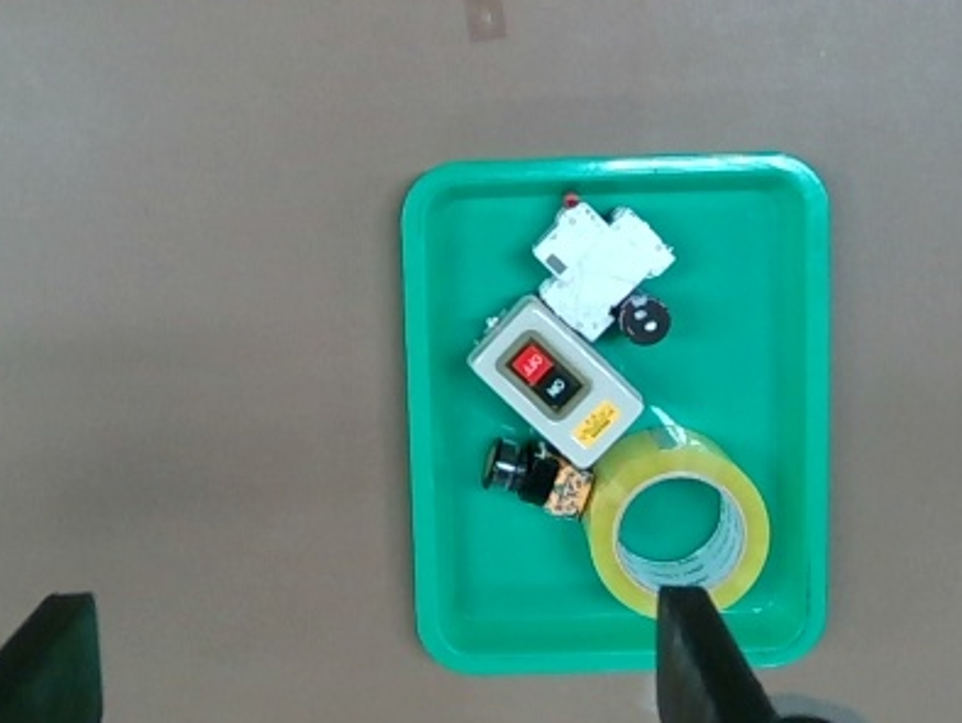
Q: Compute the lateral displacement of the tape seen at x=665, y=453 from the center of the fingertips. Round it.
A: right 15 centimetres
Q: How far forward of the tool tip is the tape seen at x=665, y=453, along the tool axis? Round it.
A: 40 centimetres
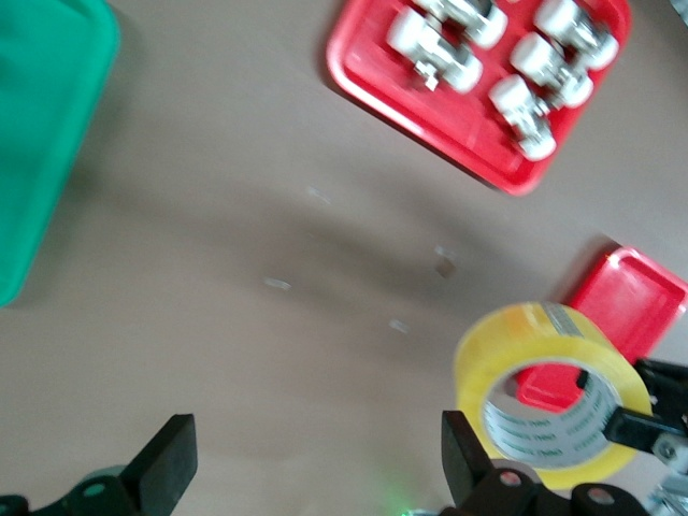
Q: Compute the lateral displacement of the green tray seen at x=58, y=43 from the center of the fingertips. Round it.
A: left 25 centimetres
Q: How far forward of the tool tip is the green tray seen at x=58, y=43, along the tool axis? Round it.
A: 23 centimetres
